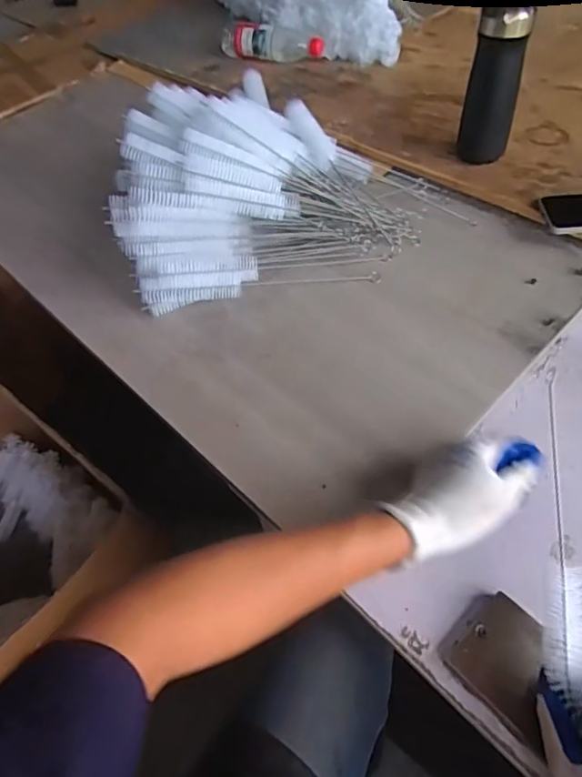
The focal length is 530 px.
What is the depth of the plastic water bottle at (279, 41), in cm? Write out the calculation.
Endpoints: (221, 37), (325, 51)
True size ≈ 22.4 cm
Apparent size = √((325 − 221)² + (51 − 37)²) = 105 px
Depth = focal length × true size / apparent size = 530 × 22.4 / 105 = 113.1 cm
